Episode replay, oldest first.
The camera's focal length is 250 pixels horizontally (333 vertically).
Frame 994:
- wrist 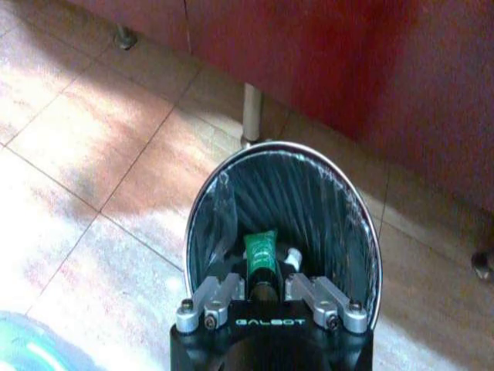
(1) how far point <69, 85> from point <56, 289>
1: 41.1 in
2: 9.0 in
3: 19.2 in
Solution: 3: 19.2 in
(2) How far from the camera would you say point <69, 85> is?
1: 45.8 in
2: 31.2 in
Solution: 2: 31.2 in
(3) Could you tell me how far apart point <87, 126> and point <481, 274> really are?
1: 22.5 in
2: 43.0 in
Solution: 2: 43.0 in
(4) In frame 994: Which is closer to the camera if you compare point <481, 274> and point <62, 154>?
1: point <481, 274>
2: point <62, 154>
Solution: 1: point <481, 274>
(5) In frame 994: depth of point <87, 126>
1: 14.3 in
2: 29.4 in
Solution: 2: 29.4 in
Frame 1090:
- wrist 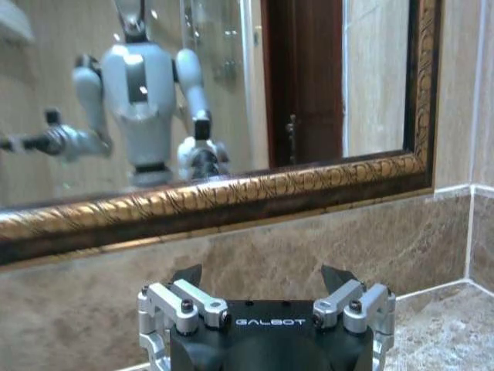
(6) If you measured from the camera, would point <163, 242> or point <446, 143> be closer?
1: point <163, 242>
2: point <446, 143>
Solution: 1: point <163, 242>
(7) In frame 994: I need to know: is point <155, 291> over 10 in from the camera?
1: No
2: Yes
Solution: 2: Yes
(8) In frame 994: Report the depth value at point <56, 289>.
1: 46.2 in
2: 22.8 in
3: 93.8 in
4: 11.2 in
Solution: 2: 22.8 in
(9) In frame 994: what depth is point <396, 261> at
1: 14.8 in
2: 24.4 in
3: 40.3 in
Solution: 2: 24.4 in
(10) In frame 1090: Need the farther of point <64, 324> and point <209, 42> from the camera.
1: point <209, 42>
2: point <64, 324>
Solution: 1: point <209, 42>
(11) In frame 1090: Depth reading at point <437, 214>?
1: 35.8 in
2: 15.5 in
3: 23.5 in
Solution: 2: 15.5 in
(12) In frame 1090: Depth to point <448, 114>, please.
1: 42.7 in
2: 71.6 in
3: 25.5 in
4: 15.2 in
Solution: 4: 15.2 in
